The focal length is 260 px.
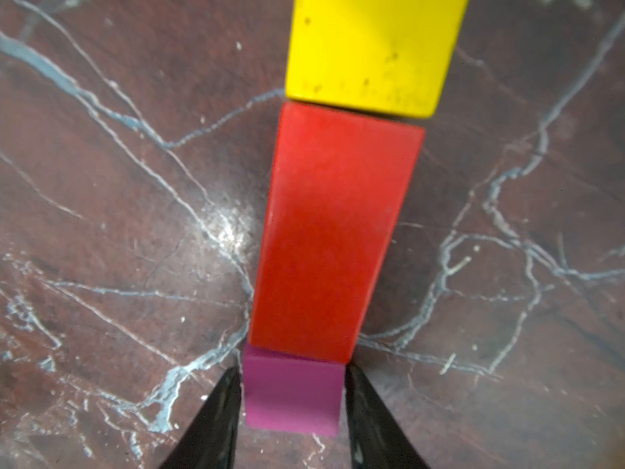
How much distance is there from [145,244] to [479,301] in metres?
0.106

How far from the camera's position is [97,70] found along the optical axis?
6.2 centimetres

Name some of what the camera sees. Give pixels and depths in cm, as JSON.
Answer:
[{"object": "magenta cube", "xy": [291, 396], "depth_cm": 8.1}, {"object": "red block", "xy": [332, 235], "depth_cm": 6.1}]

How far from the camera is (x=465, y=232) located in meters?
0.078

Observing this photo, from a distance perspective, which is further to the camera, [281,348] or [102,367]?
[102,367]

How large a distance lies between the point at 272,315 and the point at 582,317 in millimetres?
94

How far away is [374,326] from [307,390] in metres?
0.029

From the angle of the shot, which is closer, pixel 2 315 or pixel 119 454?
pixel 2 315

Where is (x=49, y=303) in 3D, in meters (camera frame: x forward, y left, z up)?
(0.089, 0.096, -0.024)

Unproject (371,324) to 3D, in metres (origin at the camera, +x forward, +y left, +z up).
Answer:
(0.090, -0.019, -0.028)

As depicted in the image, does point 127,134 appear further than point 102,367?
No

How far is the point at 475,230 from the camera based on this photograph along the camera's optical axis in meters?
0.077

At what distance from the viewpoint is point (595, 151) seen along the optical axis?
0.230ft

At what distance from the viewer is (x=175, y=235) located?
7.9cm

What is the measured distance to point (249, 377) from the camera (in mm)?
79

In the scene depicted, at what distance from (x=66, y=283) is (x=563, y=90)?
0.152 m

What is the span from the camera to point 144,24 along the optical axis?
0.059 m

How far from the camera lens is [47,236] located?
79 mm
